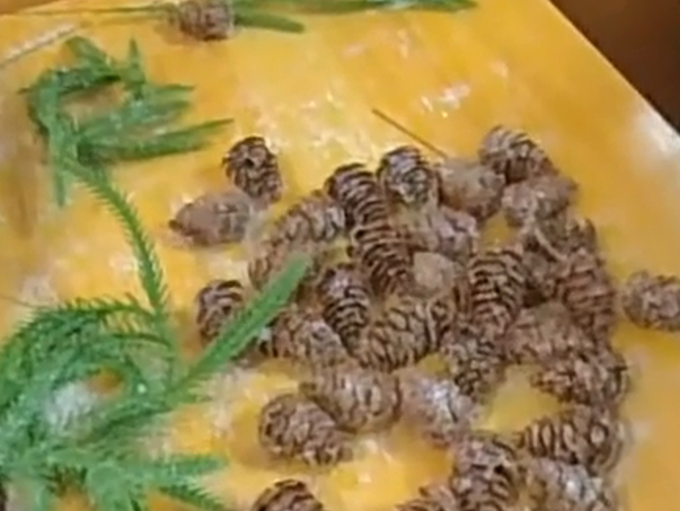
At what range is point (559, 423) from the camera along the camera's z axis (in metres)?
0.361

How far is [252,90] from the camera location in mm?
529

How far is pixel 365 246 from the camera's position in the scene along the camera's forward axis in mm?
427

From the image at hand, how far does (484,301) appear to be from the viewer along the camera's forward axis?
0.381 metres

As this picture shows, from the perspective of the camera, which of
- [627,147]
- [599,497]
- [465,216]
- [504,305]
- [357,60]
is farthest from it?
[357,60]

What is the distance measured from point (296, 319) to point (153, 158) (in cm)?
13.8

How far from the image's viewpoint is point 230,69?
0.542m

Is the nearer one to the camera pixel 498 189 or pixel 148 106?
pixel 498 189

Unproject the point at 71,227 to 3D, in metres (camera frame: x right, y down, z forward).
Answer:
(-0.122, -0.013, 0.465)

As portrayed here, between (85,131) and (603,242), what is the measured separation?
24.3 centimetres

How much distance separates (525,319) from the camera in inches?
15.35

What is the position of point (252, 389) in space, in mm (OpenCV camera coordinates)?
(-34, 52, 401)

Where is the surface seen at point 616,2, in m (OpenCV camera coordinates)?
(0.207, -0.189, 0.758)

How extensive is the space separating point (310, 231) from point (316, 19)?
7.06 inches

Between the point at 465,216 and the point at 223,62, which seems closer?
the point at 465,216

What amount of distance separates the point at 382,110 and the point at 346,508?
0.721ft

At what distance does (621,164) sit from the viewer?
0.472m

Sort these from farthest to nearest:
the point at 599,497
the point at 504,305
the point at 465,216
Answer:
the point at 465,216, the point at 504,305, the point at 599,497

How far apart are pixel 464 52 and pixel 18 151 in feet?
0.771

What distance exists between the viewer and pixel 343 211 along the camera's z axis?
17.55 inches

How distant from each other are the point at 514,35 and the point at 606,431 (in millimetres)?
266

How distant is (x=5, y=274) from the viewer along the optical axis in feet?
1.480

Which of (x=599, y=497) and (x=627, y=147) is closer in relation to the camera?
(x=599, y=497)
